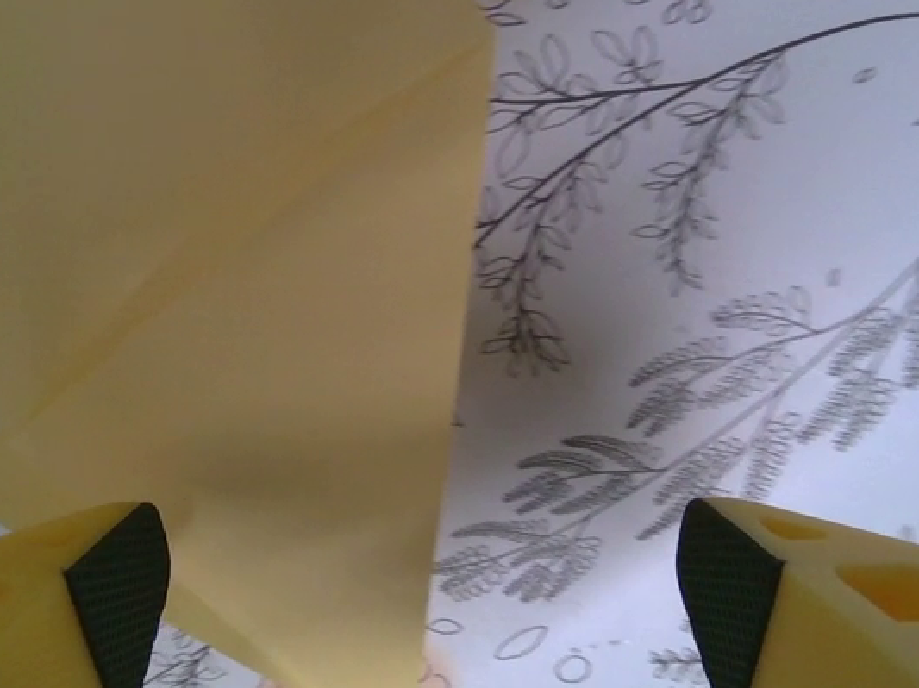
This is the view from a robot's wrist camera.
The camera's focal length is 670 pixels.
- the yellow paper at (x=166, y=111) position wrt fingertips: left: 1.8 inches / up: 1.8 inches / forward: 2.2 inches
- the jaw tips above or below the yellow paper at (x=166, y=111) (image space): below
